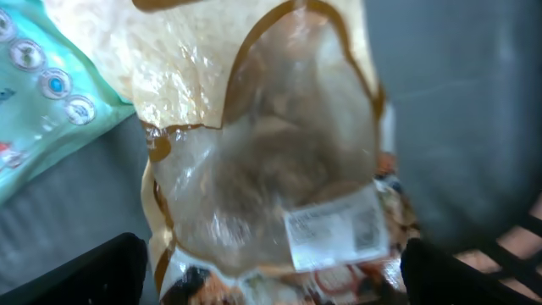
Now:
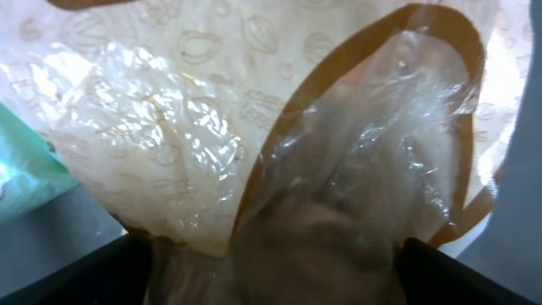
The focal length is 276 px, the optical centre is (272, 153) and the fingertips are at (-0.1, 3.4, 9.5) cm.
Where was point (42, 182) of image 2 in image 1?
[114, 110]
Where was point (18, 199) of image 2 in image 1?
[101, 120]
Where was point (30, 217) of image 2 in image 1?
[103, 141]
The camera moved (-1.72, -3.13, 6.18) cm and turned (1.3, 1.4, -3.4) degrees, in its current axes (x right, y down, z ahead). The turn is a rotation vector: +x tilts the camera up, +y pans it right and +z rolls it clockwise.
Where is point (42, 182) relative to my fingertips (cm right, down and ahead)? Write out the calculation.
Match in image 1: (114, 110)
Lens distortion: small
With the camera's turn undone = (114, 110) rotated by (-1.3, -1.4, 3.4) degrees = (108, 106)
Shift in y = 106 - 182 = -76 px
Pixels from centre = 106 - 153 = -47 px
Depth = (focal length * move down - pixels from centre * move ahead) / shift = (276 * (-3.13) - (-47) * 6.18) / (-76) = (-863.88 - (-290.46)) / (-76) = -573.42 / (-76) = 7.5 cm
Right of the camera = (x - centre x) * depth / focal length = (42 - 272) * 7.5 / 276 = -6.2 cm
Down from the camera = (y - centre y) * depth / focal length = (182 - 153) * 7.5 / 276 = 0.8 cm
Offset = (right, down, depth) - fingertips = (-6.2, 0.8, 7.5) - (-0.1, 3.4, 9.5) = (-6.1, -2.6, -2.0) cm
Is that point where the fingertips would close? no
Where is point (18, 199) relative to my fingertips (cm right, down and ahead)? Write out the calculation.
Match in image 1: (101, 120)
Lens distortion: small
With the camera's turn undone = (101, 120) rotated by (-1.3, -1.4, 3.4) degrees = (94, 115)
Shift in y = 115 - 199 = -84 px
Pixels from centre = 115 - 153 = -38 px
Depth = (focal length * move down - pixels from centre * move ahead) / shift = (276 * (-3.13) - (-38) * 6.18) / (-84) = (-863.88 - (-234.84)) / (-84) = -629.04 / (-84) = 7.5 cm
Right of the camera = (x - centre x) * depth / focal length = (18 - 272) * 7.5 / 276 = -6.9 cm
Down from the camera = (y - centre y) * depth / focal length = (199 - 153) * 7.5 / 276 = 1.2 cm
Offset = (right, down, depth) - fingertips = (-6.9, 1.2, 7.5) - (-0.1, 3.4, 9.5) = (-6.8, -2.2, -2.0) cm
Is that point where the fingertips would close? no
